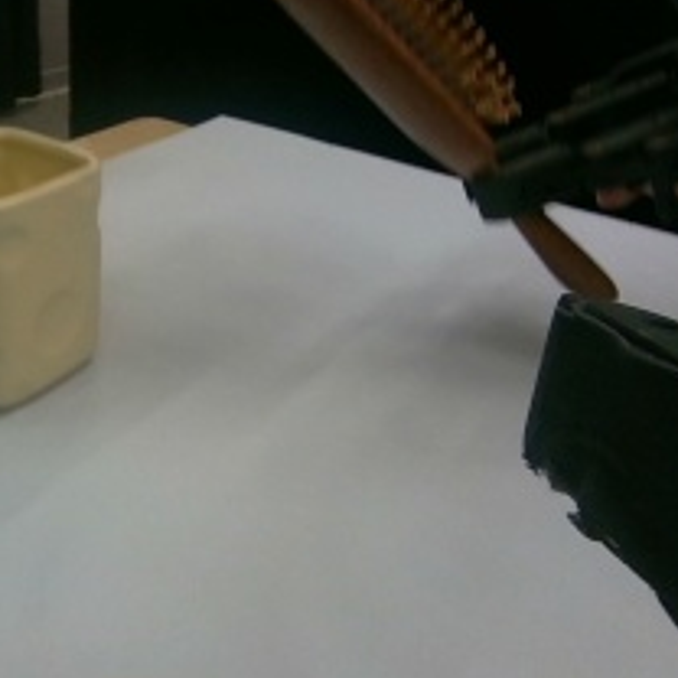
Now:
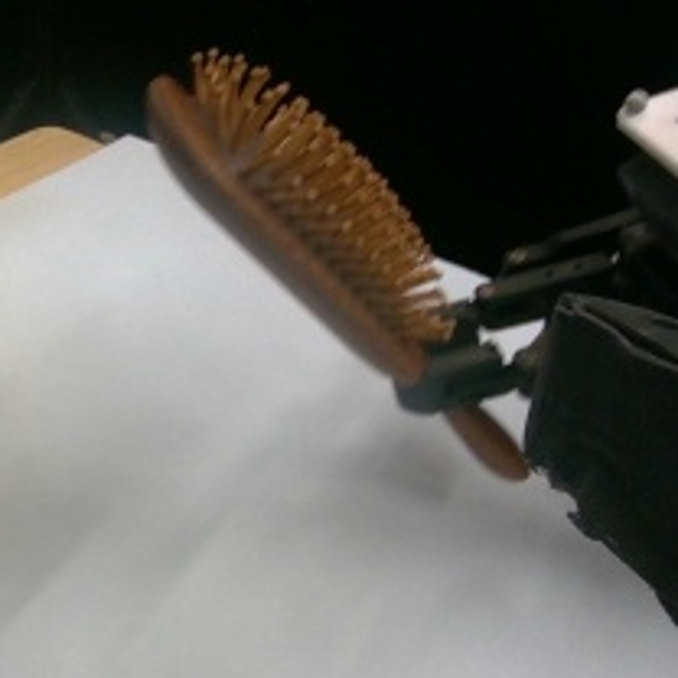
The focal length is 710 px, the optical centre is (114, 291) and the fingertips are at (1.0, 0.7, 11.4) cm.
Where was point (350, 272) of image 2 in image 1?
[424, 46]
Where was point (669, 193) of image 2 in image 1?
out of view
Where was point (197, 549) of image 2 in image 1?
[302, 383]
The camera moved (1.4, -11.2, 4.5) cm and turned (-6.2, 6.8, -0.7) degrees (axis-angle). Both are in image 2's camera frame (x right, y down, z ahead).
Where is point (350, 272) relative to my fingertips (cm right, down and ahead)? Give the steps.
Match in image 1: (424, 46)
Lens distortion: small
Without the rotation = (424, 46) rotated by (6.2, -6.8, 0.7) degrees = (342, -27)
Disparity in y = -27 - 272 = -299 px
Pixels from centre = -27 - 291 = -318 px
Depth = (focal length * move down - pixels from centre * move ahead) / disparity = (710 * (-11.2) - (-318) * 4.5) / (-299) = (-7952 - (-1431)) / (-299) = -6521 / (-299) = 21.8 cm
Right of the camera = (x - centre x) * depth / focal length = (350 - 114) * 21.8 / 710 = 7.2 cm
Down from the camera = (y - centre y) * depth / focal length = (272 - 291) * 21.8 / 710 = -0.6 cm
Offset = (right, down, depth) - fingertips = (7.2, -0.6, 21.8) - (1.0, 0.7, 11.4) = (6.2, -1.3, 10.4) cm
Between the fingers? no
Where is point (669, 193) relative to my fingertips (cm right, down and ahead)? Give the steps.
Match in image 1: out of view, so can't triangulate
Estimated depth ≈ 23.2 cm
Right of the camera ≈ 18.4 cm
Down from the camera ≈ -3.2 cm
Offset = (right, down, depth) - fingertips = (18.4, -3.2, 23.2) - (1.0, 0.7, 11.4) = (17.4, -3.9, 11.8) cm
Between the fingers? no
